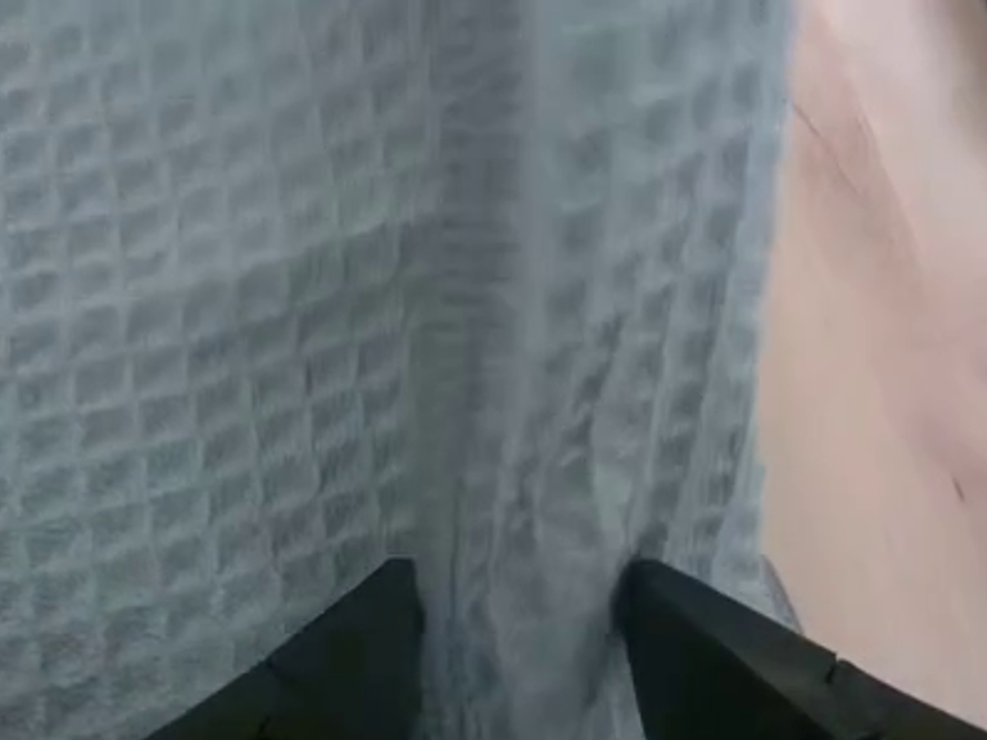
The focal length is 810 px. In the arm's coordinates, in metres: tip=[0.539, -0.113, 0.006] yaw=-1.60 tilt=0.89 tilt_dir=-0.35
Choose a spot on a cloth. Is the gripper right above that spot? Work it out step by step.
Cloth: pixel (515, 595)
Going straight down, the gripper lands at: (523, 586)
Error right in the image ≈ -0.004 m
Error up in the image ≈ -0.003 m
Image right, in the arm's axes = (cos(yaw), sin(yaw)) = (cos(-1.60), sin(-1.60)) = (-0.029, -1.000)
Image up, in the arm's axes = (-sin(yaw), cos(yaw)) = (1.000, -0.029)
Move = error right · image right + error up · image up = -0.004 · (-0.029, -1.000) + (-0.003) · (1.000, -0.029) = (-0.003, 0.004) m
Target = tip + move = (0.539, -0.113) + (-0.003, 0.004) = (0.536, -0.109) m
Length of the move = √((-0.003)² + 0.004²) = 0.005 m
Lined up (within 0.02 m)? 0.005 < 0.02, so yes
